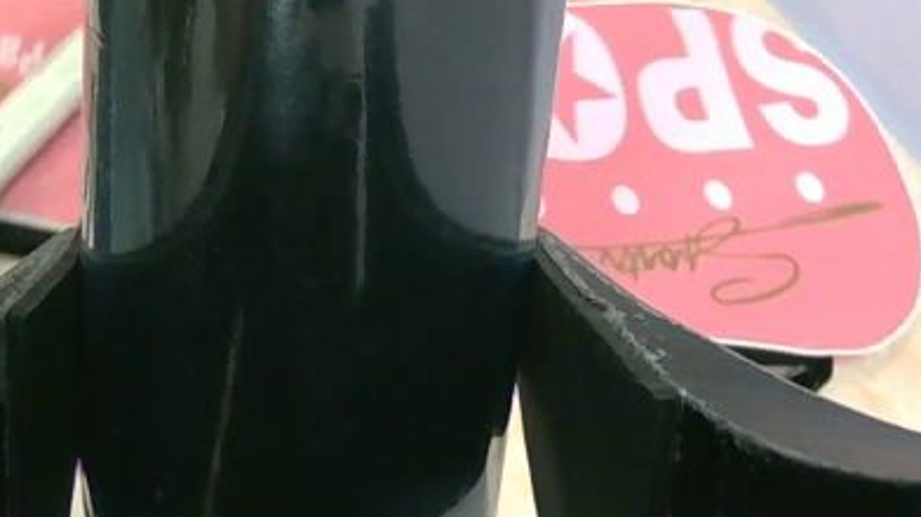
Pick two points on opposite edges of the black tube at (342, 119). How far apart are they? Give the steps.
Physical span ≈ 5.6 cm
Edge pixels: (90, 116), (546, 122)
Span in pixels = √((546 − 90)² + (122 − 116)²) = 456 px
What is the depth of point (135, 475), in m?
0.12
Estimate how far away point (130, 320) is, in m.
0.11
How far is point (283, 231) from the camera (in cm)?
10.3
